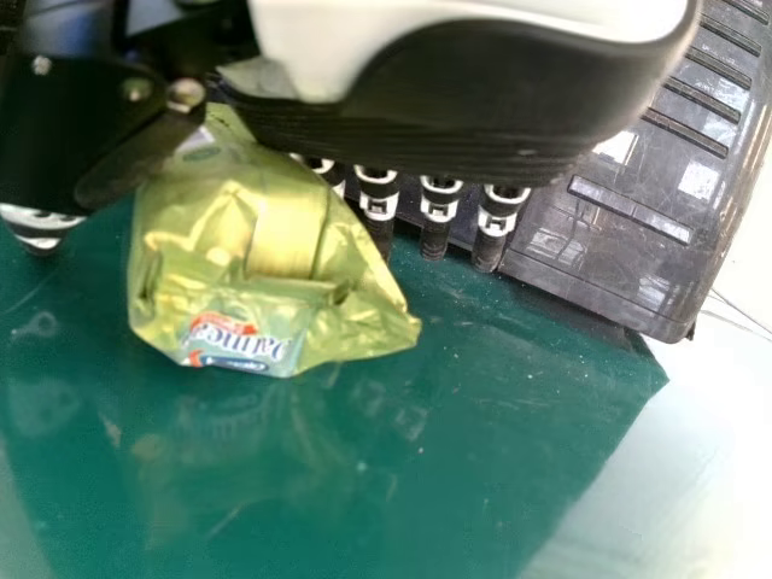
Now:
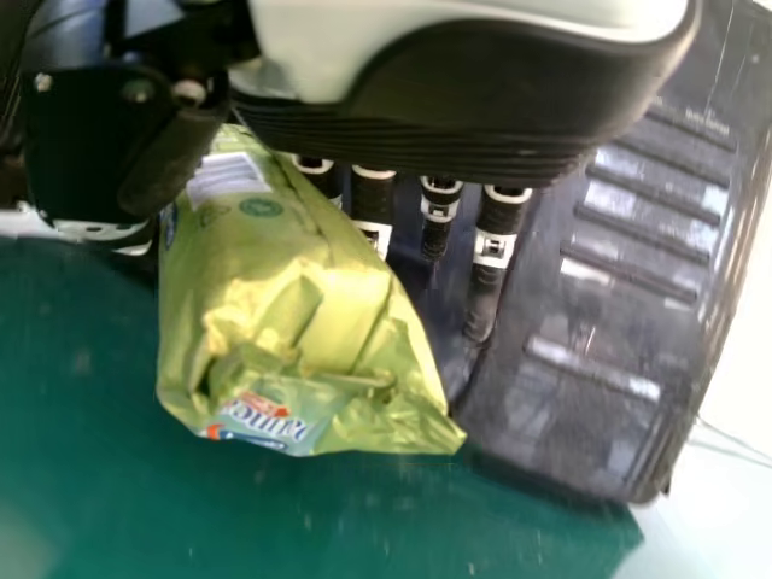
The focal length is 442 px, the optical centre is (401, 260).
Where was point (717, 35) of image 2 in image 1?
out of view
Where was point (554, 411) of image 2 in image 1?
[594, 247]
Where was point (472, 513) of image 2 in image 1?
[522, 334]
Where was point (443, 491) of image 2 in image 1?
[495, 315]
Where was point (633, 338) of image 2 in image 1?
[667, 183]
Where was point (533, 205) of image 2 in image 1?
hidden
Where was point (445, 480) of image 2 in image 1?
[496, 307]
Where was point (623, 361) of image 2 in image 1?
[657, 204]
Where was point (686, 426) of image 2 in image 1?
[712, 271]
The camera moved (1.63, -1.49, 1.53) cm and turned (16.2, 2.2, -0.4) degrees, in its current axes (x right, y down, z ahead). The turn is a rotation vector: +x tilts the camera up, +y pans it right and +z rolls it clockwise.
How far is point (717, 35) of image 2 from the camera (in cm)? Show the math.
Match in image 1: out of view, so can't triangulate
Depth ≈ 15.5 cm
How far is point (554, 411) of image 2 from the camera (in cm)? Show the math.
Match in image 1: (594, 247)
Lens distortion: too large to triangulate
Depth ≈ 16.9 cm
